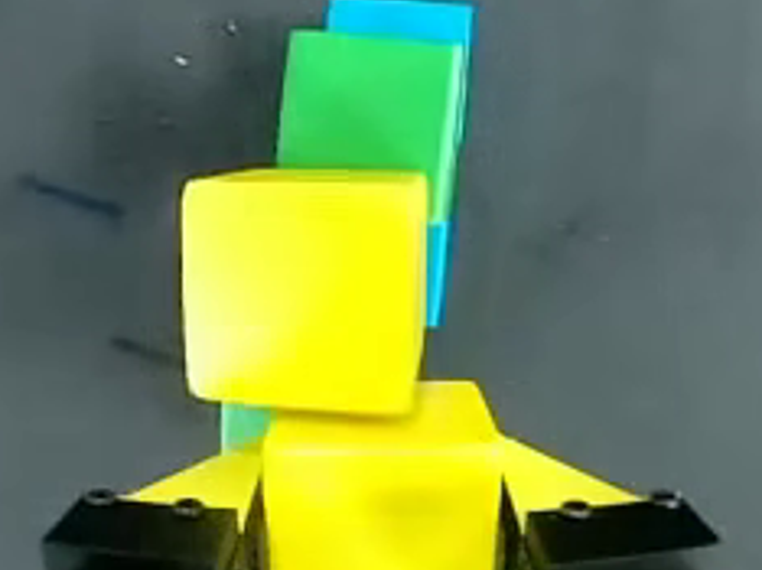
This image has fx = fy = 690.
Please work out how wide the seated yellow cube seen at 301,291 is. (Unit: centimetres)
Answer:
Somewhere near 3.2 centimetres.
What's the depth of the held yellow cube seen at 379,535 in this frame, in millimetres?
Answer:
Its depth is about 84 millimetres.
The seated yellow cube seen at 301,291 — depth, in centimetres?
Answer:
Approximately 8.6 centimetres.
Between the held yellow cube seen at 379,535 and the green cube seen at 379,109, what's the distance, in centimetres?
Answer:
Roughly 6.7 centimetres.
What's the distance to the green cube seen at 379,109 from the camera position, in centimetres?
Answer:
It's roughly 11.4 centimetres from the lens.
